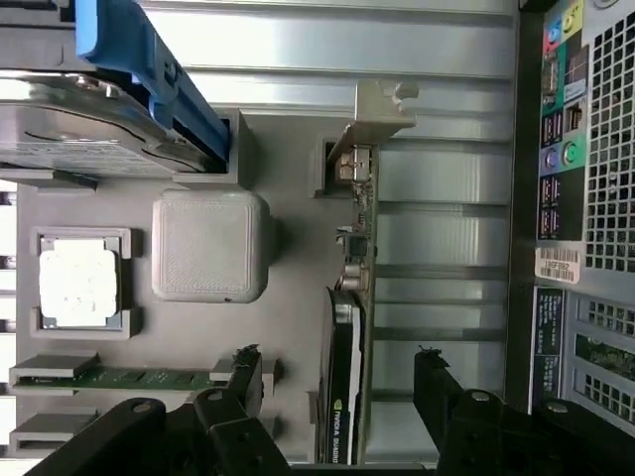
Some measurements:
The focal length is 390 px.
<question>To widen the gap between the square chip located at (x=80, y=283) and the grey block located at (x=209, y=243) by nudging only the grey block located at (x=209, y=243), which side of the grey block located at (x=209, y=243) do you touch, right or left, in the camera's view?
[1] left
[2] right</question>
<answer>1</answer>
<question>With the photo rotated by one half turn, is the blue caddy located at (x=162, y=74) to the left or right of the gpu located at (x=349, y=338)?
[1] right
[2] left</question>
<answer>1</answer>
<question>If you stood where the camera is, facing the same way, which way, right or left, would you turn your head to look straight at the blue caddy located at (x=162, y=74)?
[1] right
[2] left</question>
<answer>2</answer>
<question>With a gradient filter shading the upper part of the frame, which of the silvery bracket located at (x=376, y=111) or the grey block located at (x=209, y=243) receives heavier shading?
[1] the grey block
[2] the silvery bracket</question>
<answer>2</answer>
<question>Which side of the gpu located at (x=349, y=338), left or right in the camera view, faces away from the square chip located at (x=80, y=283)?
[1] right
[2] left</question>
<answer>1</answer>
<question>If the two objects were actually the same size, which would look smaller in the image, the memory stick located at (x=130, y=377) or the blue caddy located at (x=162, y=74)?
[1] the blue caddy
[2] the memory stick</question>
<answer>2</answer>
